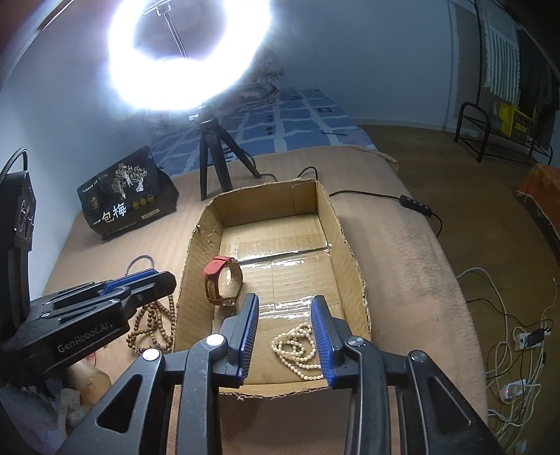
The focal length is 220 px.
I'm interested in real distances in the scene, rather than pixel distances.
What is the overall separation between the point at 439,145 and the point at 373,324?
1.616m

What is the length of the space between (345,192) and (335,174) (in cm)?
6.4

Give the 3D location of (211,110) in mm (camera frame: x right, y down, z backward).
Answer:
(-113, -214, -287)

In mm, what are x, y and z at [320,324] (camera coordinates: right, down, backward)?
(17, 36, -91)

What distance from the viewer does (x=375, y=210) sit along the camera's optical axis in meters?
0.334

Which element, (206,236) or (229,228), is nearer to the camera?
(206,236)

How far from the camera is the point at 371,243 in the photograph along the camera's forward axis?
0.290 metres

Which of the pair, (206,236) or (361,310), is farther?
(206,236)

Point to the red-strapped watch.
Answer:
(223, 282)

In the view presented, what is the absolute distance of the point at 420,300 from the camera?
220 mm

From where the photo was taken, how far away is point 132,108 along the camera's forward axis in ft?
2.491

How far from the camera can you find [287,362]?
19.5 cm

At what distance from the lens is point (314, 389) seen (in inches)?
5.18

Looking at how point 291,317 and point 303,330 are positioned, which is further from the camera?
point 291,317

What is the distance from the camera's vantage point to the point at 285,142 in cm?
57.3

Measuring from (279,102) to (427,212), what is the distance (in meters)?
0.973

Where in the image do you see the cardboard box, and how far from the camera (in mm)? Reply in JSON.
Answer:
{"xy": [341, 242], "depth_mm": 228}

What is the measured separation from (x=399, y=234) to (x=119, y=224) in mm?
557

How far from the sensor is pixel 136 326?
0.250m

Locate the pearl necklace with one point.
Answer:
[298, 350]
